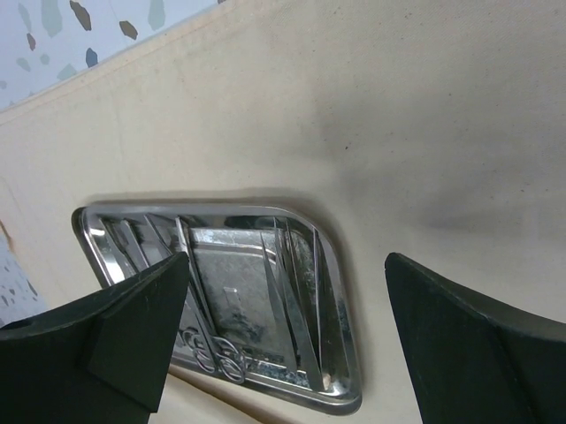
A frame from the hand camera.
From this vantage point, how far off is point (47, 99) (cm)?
Around 26.1 cm.

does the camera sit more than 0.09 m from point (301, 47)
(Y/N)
Y

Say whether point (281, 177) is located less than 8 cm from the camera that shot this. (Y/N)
N

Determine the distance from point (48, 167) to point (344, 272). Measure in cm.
approx 27.4 cm

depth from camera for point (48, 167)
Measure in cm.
The depth is 30.2 cm.

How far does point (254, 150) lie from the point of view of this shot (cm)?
Estimated at 19.3 cm.

